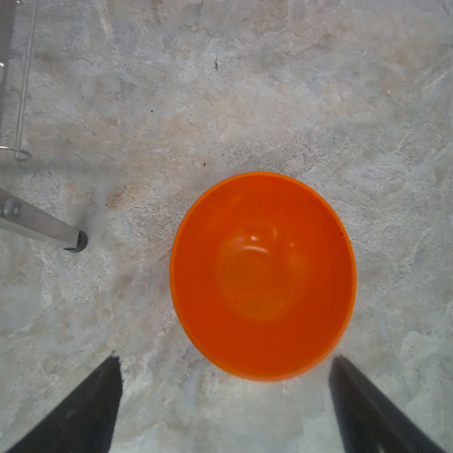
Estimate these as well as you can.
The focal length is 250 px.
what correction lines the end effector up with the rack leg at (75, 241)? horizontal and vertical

Move the gripper 10.8 cm left and 0.1 cm up.

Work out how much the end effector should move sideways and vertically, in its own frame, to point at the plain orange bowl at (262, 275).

To center the plain orange bowl at (262, 275) on the tool axis, the gripper moves 2.2 cm right and 2.4 cm down.

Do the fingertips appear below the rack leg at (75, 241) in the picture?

Yes.

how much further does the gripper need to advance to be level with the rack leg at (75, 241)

9.0 cm ahead.

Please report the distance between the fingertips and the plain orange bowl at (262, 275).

It's 9.3 cm.

